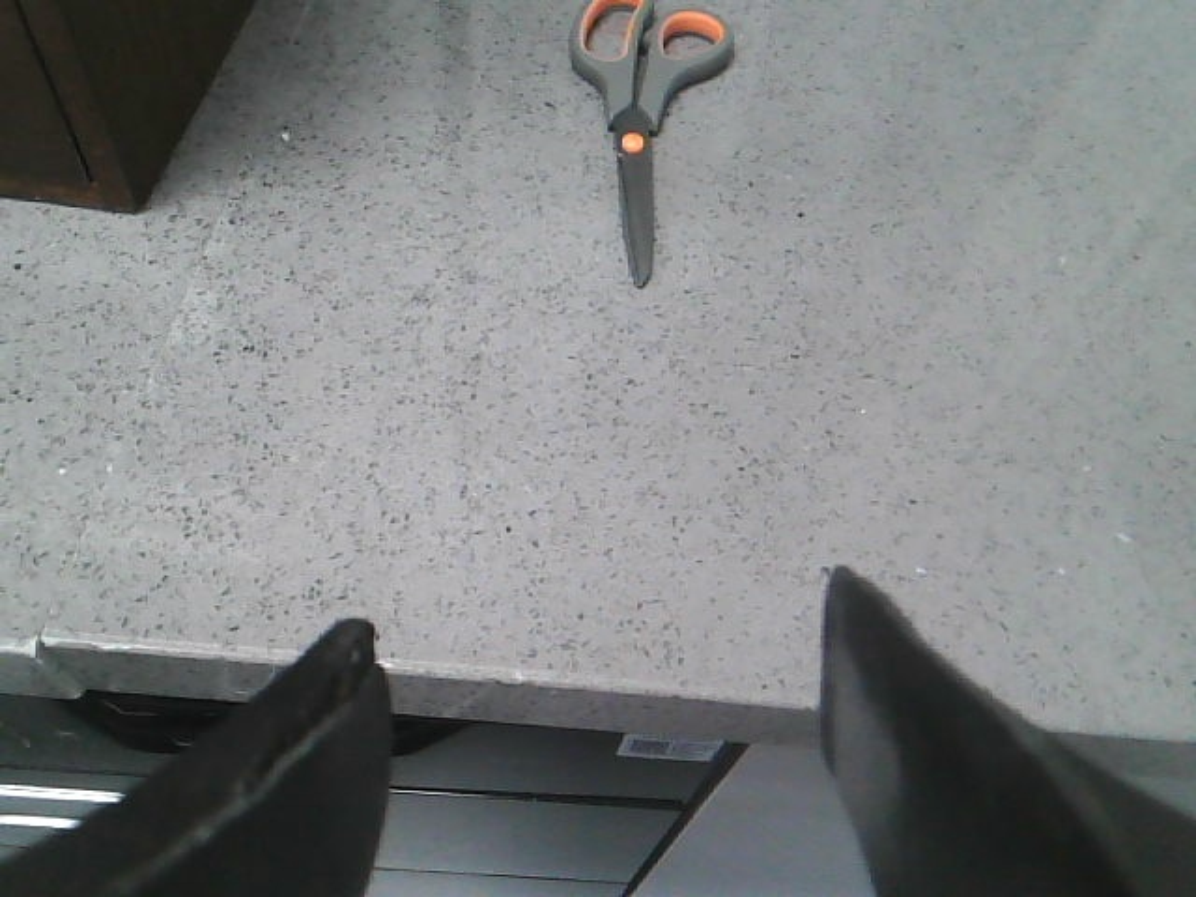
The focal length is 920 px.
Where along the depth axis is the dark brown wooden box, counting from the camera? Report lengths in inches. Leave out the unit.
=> 12.4
